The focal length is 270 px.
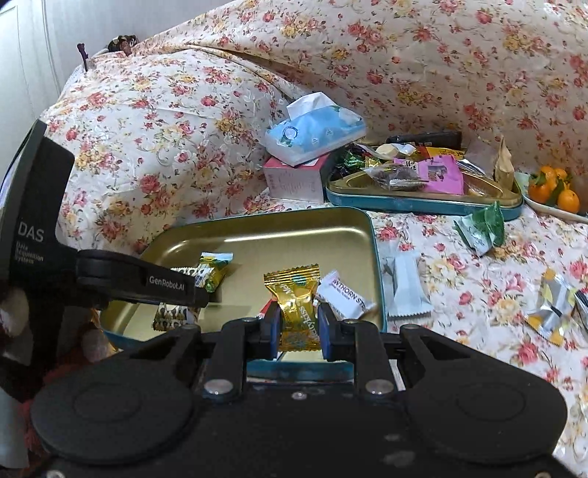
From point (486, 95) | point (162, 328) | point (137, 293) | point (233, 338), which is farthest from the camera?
point (486, 95)

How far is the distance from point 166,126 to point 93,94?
0.180m

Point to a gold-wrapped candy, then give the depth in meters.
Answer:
[296, 305], 0.136 meters

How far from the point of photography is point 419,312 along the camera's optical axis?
22.2 cm

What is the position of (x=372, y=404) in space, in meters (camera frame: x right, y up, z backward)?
(0.016, -0.035, -0.050)

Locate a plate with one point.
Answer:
(554, 211)

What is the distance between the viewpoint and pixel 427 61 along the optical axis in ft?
1.094

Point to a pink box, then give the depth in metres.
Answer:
[295,181], 0.424 metres

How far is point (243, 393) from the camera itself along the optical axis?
0.054m

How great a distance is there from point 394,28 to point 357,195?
28.4 centimetres

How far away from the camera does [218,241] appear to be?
0.387 m

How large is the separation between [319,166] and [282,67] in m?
0.236

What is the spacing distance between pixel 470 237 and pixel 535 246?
0.098 m

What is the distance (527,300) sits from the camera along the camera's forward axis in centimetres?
20.1

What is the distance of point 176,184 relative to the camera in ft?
1.151

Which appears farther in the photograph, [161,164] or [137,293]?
[161,164]

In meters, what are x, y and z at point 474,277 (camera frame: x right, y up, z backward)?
(0.182, -0.038, -0.246)

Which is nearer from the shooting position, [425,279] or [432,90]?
[425,279]

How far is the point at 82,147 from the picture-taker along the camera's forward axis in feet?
0.937

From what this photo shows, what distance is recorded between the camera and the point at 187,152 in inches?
13.96
